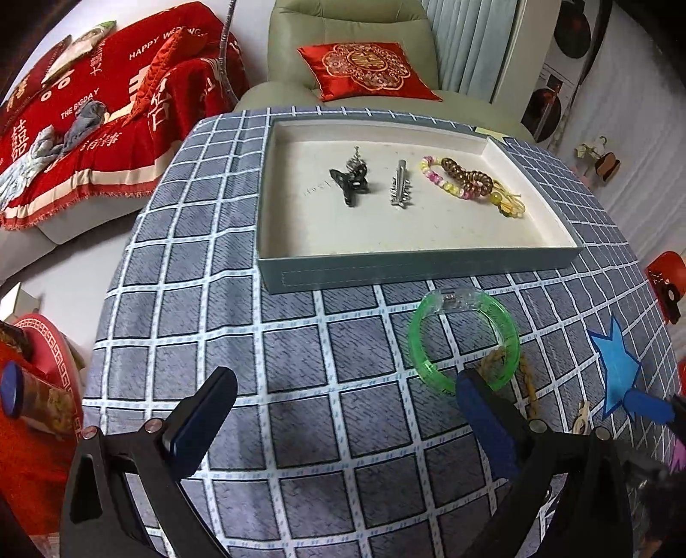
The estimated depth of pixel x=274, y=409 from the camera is 0.128 meters.
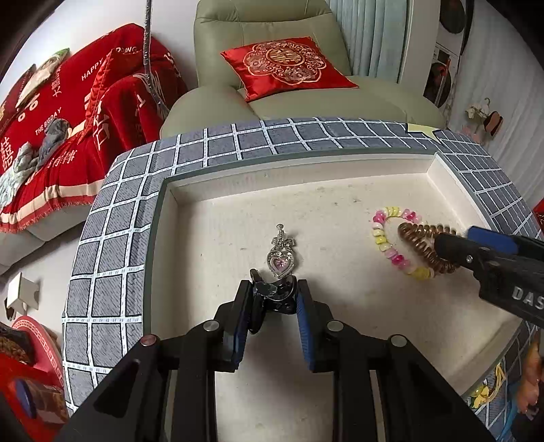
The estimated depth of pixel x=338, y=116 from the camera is 0.478 meters.
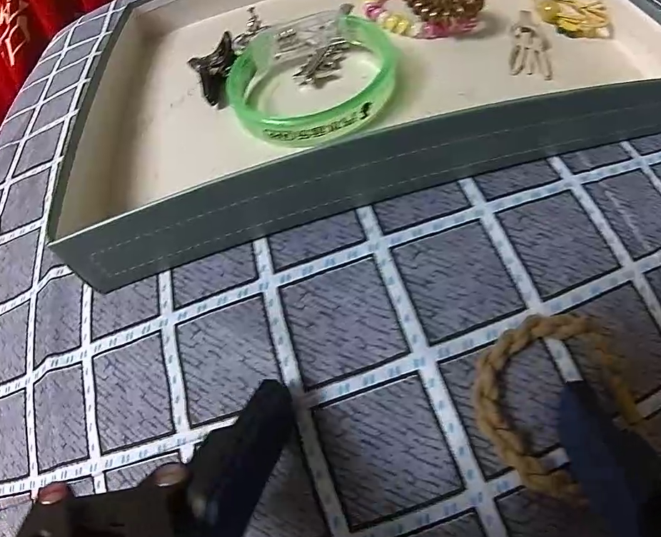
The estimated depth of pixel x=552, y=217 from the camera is 0.141 meters.
